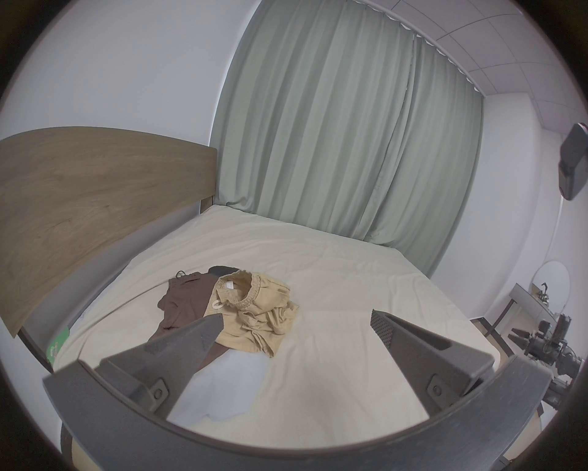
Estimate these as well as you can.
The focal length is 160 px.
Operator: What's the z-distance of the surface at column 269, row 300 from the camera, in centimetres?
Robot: Its depth is about 41.1 cm.
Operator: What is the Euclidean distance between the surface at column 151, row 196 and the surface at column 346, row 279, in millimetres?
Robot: ~1035 mm
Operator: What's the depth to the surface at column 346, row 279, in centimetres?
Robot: Roughly 81.1 cm.
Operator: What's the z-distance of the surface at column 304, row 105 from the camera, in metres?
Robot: Somewhere near 1.047 m.
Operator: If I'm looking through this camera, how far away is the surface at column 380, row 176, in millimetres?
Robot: Maybe 1284 mm.
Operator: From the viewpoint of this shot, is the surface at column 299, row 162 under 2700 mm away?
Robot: yep
